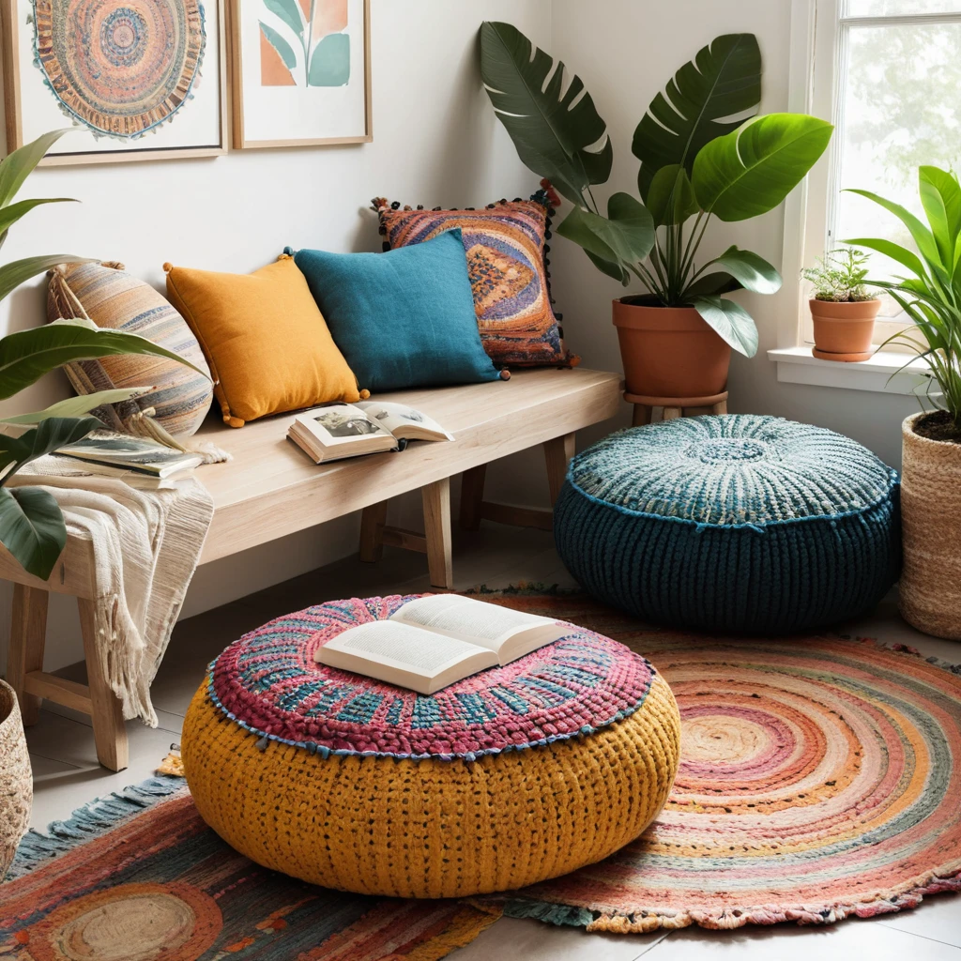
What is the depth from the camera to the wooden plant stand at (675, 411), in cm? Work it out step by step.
Edges: (623, 398), (727, 398)
True size across the view ≈ 29.9 cm
Size in the image = 727 − 623 = 104 px
Focal length ≈ 1260 px
Distance = focal length × true size ÷ size in the image = 1260 × 29.9 ÷ 104 = 362.2 cm
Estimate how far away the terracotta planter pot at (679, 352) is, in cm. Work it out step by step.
Edges: (620, 350), (732, 350)
True size across the view ≈ 31.7 cm
Size in the image = 732 − 620 = 112 px
Distance = focal length × true size ÷ size in the image = 1260 × 31.7 ÷ 112 = 356.6 cm
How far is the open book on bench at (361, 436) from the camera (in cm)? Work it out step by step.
Edges: (295, 441), (432, 418)
True size across the view ≈ 31.3 cm
Size in the image = √((432 − 295)² + (441 − 418)²) = 139 px
Distance = focal length × true size ÷ size in the image = 1260 × 31.3 ÷ 139 = 283.7 cm
